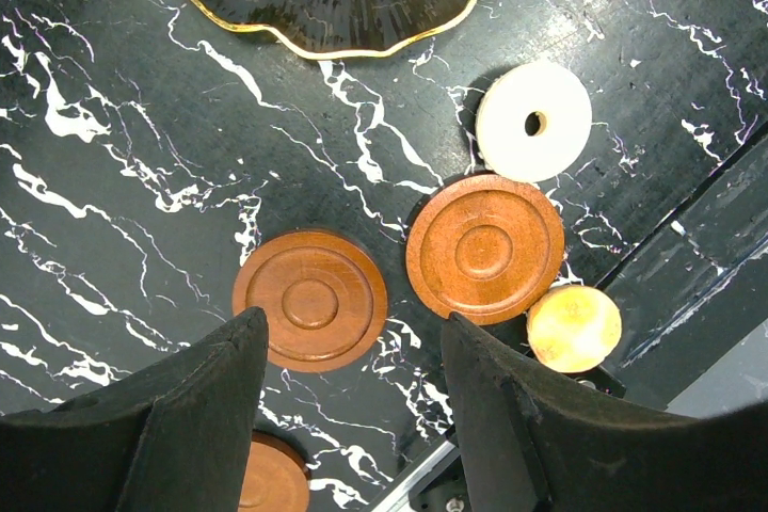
- the white donut offset from gripper (L/R): Right 11.0 cm
- the yellow-orange macaron L-R distance from jaws: Right 14.7 cm
- the white donut depth along approach from the jaw tips: 16.7 cm
